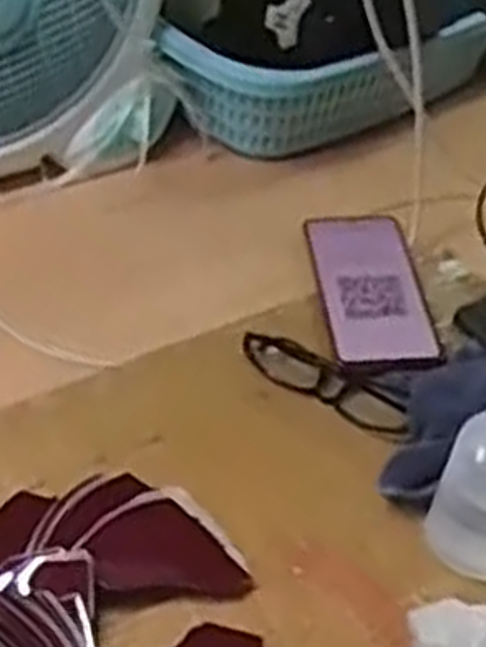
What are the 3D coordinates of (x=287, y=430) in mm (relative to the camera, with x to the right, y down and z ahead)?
(30, 73, 819)

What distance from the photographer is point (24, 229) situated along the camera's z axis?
3.354 feet

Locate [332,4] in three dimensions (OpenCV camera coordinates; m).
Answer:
(0.077, -0.275, 1.026)

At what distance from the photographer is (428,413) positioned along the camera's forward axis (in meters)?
0.78

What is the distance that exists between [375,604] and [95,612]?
6.64 inches

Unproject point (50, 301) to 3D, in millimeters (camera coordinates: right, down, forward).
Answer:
(-176, -20, 1075)

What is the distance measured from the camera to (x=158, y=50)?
0.98 meters

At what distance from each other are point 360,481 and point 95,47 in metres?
0.40

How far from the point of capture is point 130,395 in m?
0.80

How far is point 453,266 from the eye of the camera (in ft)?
3.10

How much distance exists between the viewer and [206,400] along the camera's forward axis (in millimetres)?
815

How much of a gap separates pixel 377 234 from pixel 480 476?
0.29 meters

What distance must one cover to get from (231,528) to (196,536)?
0.087 feet

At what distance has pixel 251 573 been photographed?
2.371ft

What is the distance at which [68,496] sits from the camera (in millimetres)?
739

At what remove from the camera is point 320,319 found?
880mm
